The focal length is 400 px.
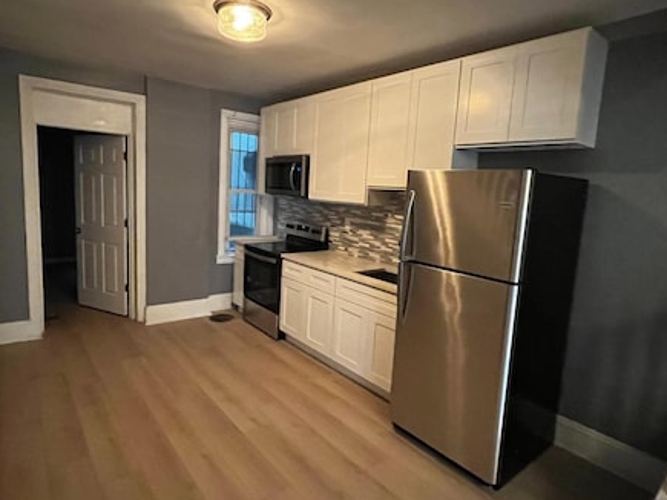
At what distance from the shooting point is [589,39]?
2090 millimetres

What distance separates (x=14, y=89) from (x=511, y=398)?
4298mm

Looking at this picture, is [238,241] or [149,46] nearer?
[149,46]

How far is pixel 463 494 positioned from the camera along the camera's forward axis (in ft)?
7.00

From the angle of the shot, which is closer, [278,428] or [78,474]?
[78,474]

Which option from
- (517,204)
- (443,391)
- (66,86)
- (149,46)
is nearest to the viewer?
(517,204)

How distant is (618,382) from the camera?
2343 millimetres

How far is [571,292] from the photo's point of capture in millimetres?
2486

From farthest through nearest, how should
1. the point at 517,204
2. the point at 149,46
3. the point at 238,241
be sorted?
the point at 238,241 → the point at 149,46 → the point at 517,204

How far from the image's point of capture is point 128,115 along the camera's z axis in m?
3.85

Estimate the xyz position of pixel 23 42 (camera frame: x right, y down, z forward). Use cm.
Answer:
(-239, -160, 296)

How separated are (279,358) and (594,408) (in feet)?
7.55

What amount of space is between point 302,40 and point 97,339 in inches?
124

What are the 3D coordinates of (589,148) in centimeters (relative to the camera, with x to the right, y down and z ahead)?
(147, -59, 233)

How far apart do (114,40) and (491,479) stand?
369cm

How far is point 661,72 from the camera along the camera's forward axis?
2110 millimetres

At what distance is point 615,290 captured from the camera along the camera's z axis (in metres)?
2.33

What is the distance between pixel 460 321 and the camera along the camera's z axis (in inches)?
86.3

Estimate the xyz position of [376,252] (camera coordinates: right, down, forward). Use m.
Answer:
(0.39, 0.01, 3.72)

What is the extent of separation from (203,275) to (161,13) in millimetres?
2754

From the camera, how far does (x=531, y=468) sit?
2.38m

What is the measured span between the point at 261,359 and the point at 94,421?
1.33 meters

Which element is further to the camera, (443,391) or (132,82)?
(132,82)
